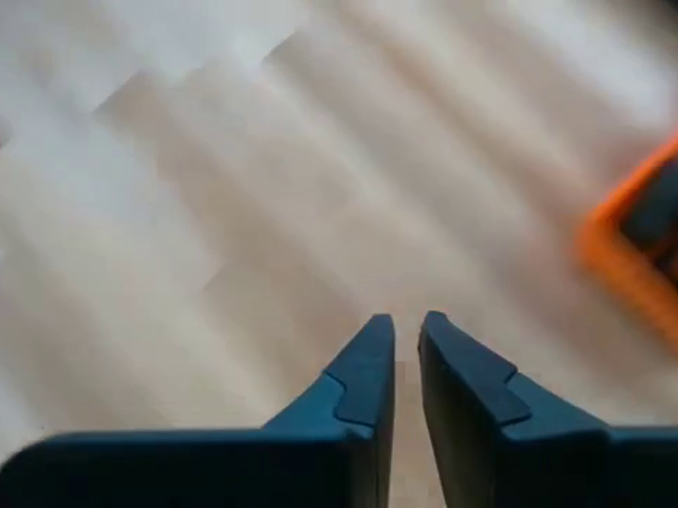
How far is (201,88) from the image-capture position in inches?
10.39

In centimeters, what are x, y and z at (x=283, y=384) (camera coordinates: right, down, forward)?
(-2.8, 6.8, 23.9)

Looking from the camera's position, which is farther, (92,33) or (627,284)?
(92,33)

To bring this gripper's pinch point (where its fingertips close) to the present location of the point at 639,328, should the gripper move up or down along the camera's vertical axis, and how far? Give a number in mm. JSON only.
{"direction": "down", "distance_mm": 20}

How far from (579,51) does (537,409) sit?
258 millimetres

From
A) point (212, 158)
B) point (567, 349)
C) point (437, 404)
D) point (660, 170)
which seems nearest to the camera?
point (437, 404)

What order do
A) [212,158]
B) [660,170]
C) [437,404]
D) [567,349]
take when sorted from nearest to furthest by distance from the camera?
1. [437,404]
2. [660,170]
3. [567,349]
4. [212,158]

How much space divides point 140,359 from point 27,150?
135 mm

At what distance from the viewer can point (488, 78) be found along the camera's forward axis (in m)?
0.252

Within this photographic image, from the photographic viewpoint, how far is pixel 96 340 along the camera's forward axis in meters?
0.250

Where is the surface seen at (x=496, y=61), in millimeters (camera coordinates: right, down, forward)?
(89, -109, 253)

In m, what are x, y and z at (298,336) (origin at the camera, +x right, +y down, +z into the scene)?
(-0.021, 0.043, 0.242)

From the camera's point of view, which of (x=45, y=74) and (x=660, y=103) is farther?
(x=45, y=74)

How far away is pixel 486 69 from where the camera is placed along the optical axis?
0.252 meters

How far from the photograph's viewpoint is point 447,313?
23.7cm

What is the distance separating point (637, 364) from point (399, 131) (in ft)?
0.577

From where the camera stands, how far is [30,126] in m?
0.268

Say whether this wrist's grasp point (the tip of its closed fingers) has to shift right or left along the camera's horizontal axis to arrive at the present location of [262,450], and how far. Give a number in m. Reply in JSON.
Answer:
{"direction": "left", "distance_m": 0.023}

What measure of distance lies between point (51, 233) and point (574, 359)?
0.288m

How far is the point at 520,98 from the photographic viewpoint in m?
0.249

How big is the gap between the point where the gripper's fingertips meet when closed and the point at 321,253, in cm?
14.2

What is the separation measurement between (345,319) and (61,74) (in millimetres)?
215

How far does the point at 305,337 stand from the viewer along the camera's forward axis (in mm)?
241

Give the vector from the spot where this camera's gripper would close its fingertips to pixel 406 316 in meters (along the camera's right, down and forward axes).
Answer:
(0.018, 0.014, 0.131)

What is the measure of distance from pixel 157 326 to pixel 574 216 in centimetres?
23.0

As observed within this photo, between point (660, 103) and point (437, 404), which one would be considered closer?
point (437, 404)

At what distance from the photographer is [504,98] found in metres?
0.250
